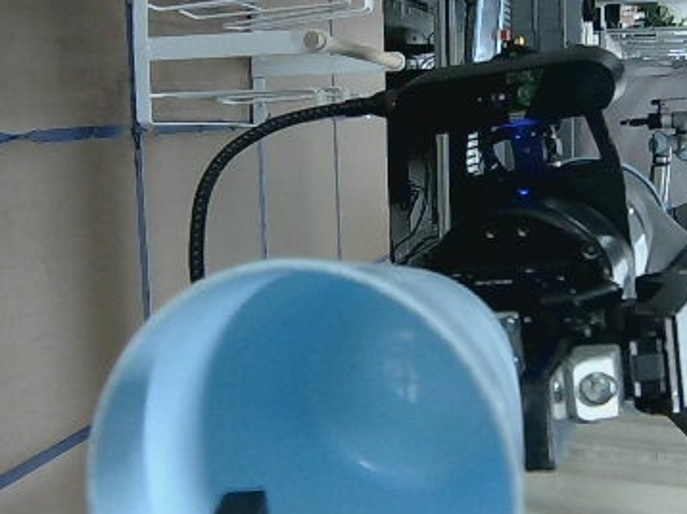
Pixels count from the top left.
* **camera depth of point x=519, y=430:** 164 millimetres
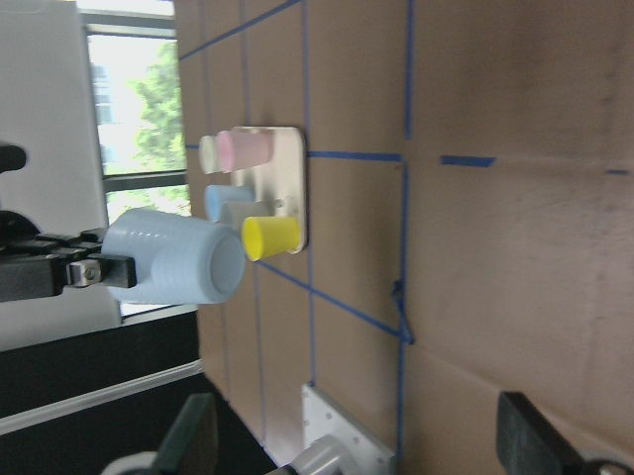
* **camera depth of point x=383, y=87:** 557 millimetres
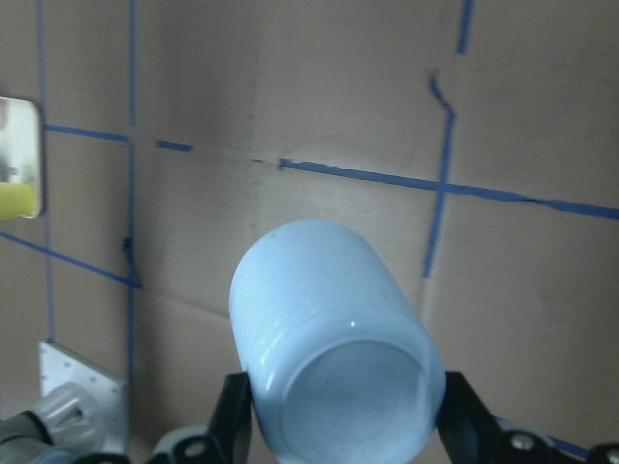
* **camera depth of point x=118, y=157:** 740 millimetres
